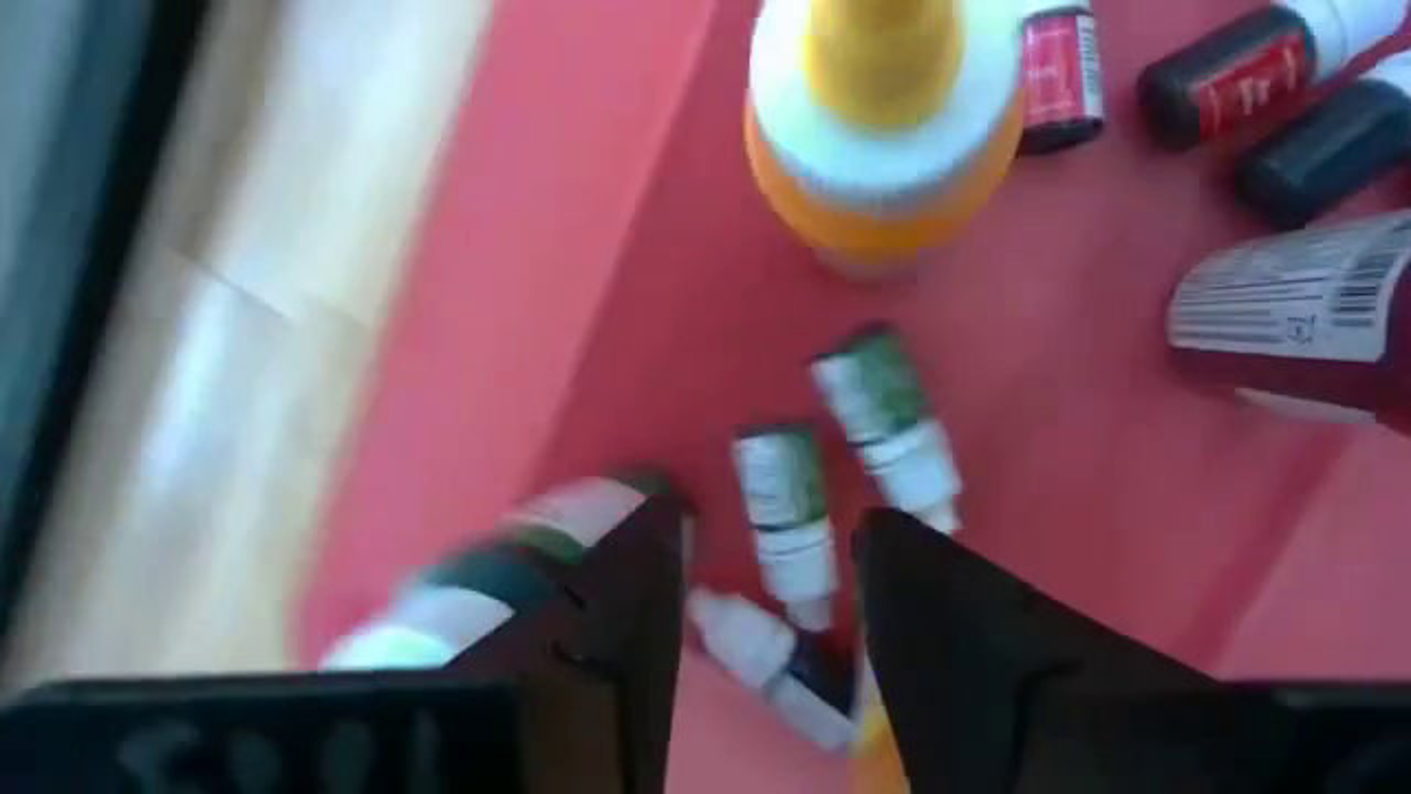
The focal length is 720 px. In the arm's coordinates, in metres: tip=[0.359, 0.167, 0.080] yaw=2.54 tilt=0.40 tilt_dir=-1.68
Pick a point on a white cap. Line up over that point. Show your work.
White cap: pixel (746, 638)
Going straight down, the gripper lands at: (802, 489)
Gap right in the image ~ -0.014 m
Gap up in the image ~ -0.035 m
Image right, in the arm's axes = (cos(yaw), sin(yaw)) = (cos(2.54), sin(2.54)) = (-0.824, 0.566)
Image up, in the arm's axes = (-sin(yaw), cos(yaw)) = (-0.566, -0.824)
Move = gap right * image right + gap up * image up = -0.014 * (-0.824, 0.566) + (-0.035) * (-0.566, -0.824) = (0.031, 0.021) m
Goal = tip + move = (0.359, 0.167) + (0.031, 0.021) = (0.390, 0.188) m
Distance to move = sqrt(0.031**2 + 0.021**2) = 0.037 m
Lined up before moving (within 0.02 m)? 0.037 >= 0.02, so no
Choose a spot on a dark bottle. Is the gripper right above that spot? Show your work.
Dark bottle: pixel (1345, 144)
Going straight down, the gripper lands at: (802, 489)
Gap right in the image ~ 0.102 m
Gap up in the image ~ 0.067 m
Image right, in the arm's axes = (cos(yaw), sin(yaw)) = (cos(2.54), sin(2.54)) = (-0.824, 0.566)
Image up, in the arm's axes = (-sin(yaw), cos(yaw)) = (-0.566, -0.824)
Move = gap right * image right + gap up * image up = 0.102 * (-0.824, 0.566) + 0.067 * (-0.566, -0.824) = (-0.122, 0.003) m
Goal = tip + move = (0.359, 0.167) + (-0.122, 0.003) = (0.237, 0.170) m
Distance to move = sqrt((-0.122)**2 + 0.003**2) = 0.122 m
Lined up (within 0.02 m)? 0.122 >= 0.02, so no
